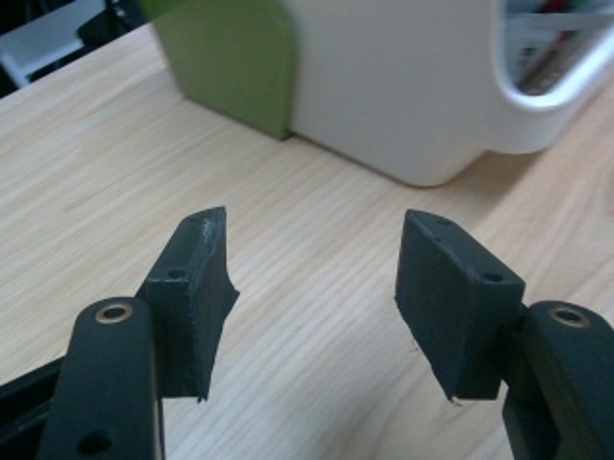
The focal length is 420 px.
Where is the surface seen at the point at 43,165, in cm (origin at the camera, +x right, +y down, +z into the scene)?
(-19.0, -4.6, 28.5)

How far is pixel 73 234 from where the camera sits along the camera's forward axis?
0.226 m

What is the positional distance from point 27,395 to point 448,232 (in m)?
0.085

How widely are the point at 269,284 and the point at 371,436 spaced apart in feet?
0.235

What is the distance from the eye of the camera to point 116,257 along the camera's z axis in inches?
8.16

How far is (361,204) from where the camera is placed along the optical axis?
0.200m

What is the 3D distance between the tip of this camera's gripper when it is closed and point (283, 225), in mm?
87

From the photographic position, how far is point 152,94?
32.6 cm

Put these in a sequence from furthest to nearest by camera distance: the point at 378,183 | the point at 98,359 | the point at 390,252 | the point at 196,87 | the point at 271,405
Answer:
the point at 196,87 > the point at 378,183 > the point at 390,252 > the point at 271,405 > the point at 98,359

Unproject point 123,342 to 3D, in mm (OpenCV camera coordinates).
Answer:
(-28, 17, 61)

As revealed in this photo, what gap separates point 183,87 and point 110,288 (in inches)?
6.54

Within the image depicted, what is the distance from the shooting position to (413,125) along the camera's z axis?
17.0 centimetres

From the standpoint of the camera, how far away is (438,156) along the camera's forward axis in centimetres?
17.2

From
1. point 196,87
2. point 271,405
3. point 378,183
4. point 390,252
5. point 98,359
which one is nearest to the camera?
point 98,359

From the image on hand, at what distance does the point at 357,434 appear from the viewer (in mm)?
133

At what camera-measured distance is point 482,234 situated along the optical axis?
17.5 cm

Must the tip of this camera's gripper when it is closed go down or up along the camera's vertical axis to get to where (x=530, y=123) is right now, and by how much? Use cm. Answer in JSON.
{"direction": "up", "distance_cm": 4.2}

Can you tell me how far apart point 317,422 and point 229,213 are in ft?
0.371

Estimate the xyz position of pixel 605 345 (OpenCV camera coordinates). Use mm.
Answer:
(44, 17, 64)

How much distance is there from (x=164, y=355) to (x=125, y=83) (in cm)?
34.2

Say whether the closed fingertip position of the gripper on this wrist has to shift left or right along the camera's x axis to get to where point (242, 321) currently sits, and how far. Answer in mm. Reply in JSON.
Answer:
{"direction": "left", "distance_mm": 27}

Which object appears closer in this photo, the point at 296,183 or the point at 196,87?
the point at 296,183

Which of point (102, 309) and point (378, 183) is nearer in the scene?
point (102, 309)

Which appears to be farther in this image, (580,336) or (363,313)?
(363,313)

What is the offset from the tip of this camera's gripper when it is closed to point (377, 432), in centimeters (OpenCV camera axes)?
(2.1, 5.6, 1.8)

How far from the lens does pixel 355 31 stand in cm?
15.9
